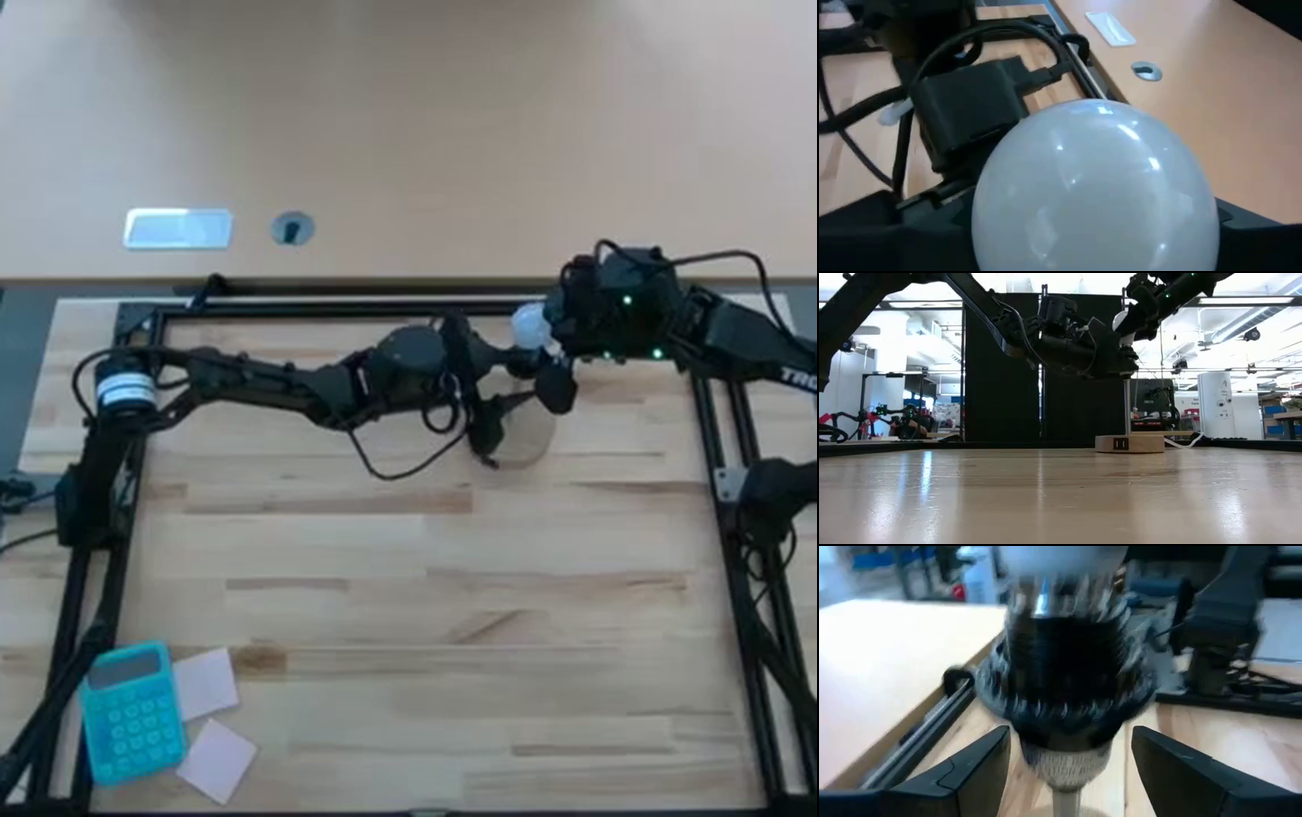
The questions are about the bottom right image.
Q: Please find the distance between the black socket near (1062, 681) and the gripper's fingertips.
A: 4.4 centimetres.
